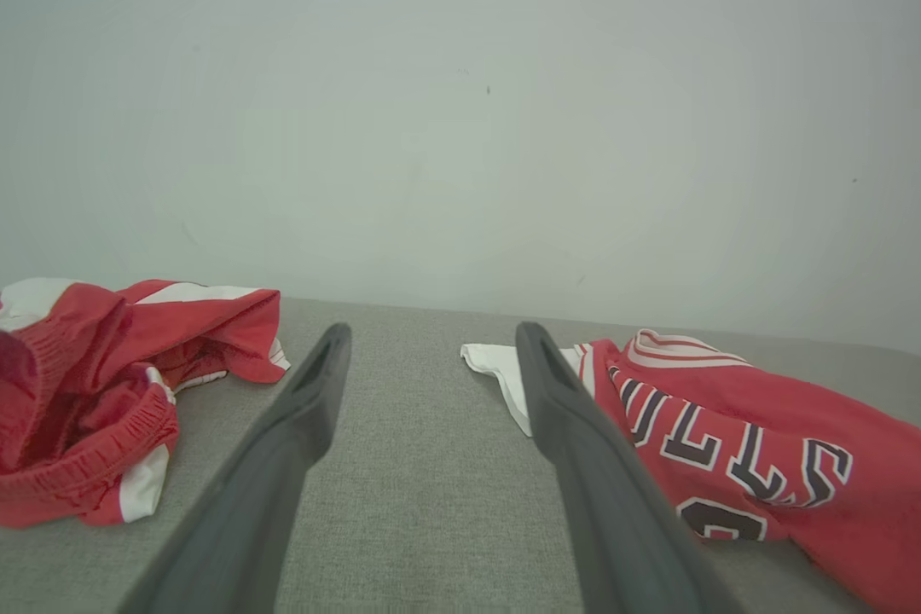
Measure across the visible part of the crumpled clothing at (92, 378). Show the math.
True size ≈ 12.9 cm
Edge pixels: (92, 285), (92, 524)
Size in the image = 524 - 285 = 239 px
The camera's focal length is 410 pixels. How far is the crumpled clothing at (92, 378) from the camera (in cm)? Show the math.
Depth = focal length · true size / size in the image = 410 · 12.9 / 239 = 22.1 cm
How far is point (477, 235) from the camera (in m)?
0.592
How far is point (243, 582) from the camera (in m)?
0.056
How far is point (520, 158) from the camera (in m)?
0.548
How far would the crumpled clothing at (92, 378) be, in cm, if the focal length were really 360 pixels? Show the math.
Depth = focal length · true size / size in the image = 360 · 12.9 / 239 = 19.4 cm
